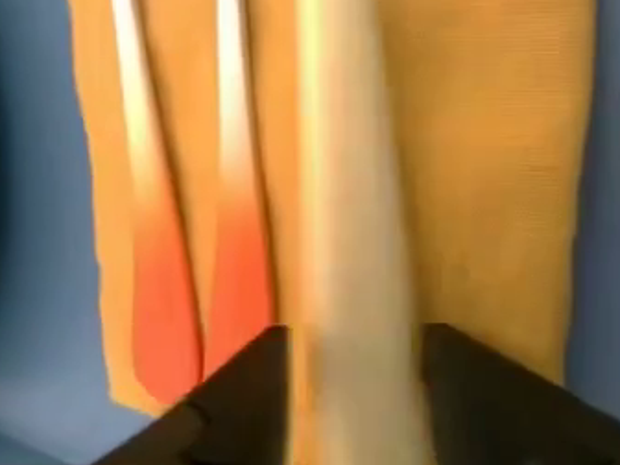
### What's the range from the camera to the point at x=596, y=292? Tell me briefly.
The point at x=596, y=292 is at a depth of 4.4in.

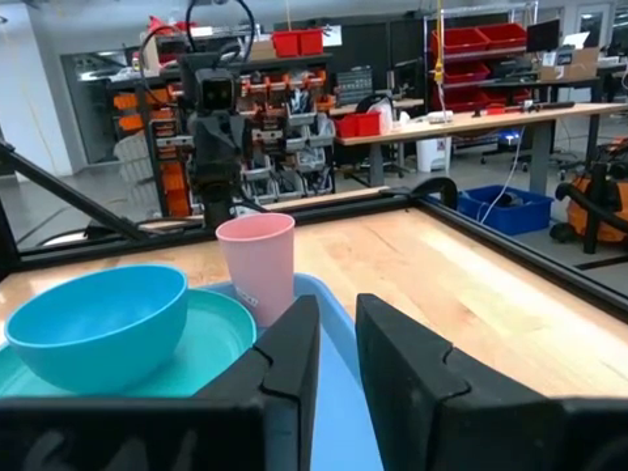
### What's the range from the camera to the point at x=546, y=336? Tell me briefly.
The point at x=546, y=336 is at a depth of 16.0in.

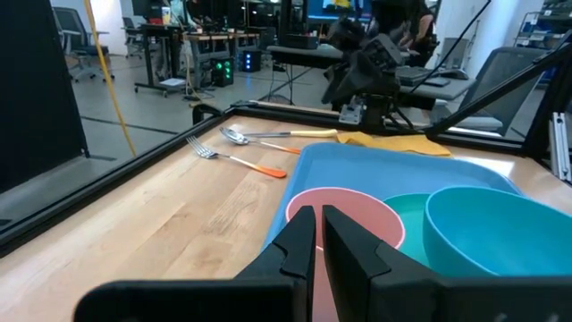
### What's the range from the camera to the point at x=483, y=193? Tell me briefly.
The point at x=483, y=193 is at a depth of 11.9in.

